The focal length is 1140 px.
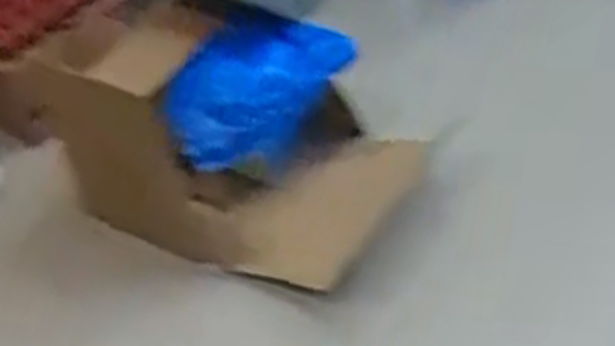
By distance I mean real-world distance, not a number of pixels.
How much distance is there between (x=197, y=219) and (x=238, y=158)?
13.0cm

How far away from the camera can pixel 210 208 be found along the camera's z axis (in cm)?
200.5

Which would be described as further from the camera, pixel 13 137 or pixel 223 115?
pixel 13 137

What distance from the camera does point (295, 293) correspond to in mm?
1984

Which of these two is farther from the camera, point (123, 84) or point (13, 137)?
point (13, 137)

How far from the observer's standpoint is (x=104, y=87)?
2.058 meters

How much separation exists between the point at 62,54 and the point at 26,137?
0.181 meters

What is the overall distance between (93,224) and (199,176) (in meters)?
0.262

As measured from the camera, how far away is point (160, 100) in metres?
2.013

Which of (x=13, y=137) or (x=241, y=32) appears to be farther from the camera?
(x=13, y=137)

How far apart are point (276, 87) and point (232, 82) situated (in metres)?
0.075

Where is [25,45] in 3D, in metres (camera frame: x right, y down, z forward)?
(-0.539, -0.245, 2.214)

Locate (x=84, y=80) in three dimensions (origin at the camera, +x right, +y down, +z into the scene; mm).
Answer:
(-404, -168, 2093)

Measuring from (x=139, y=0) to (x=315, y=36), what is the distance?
484mm

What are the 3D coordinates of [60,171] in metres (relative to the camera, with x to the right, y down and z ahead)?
(-0.467, -0.004, 2.197)

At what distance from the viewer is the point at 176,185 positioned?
203.6 cm

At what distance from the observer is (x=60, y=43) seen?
7.042ft

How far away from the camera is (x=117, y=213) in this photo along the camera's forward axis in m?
2.104

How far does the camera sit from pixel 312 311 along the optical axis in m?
2.024

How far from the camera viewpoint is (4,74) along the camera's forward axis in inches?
88.17

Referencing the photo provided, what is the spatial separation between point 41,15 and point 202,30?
485mm
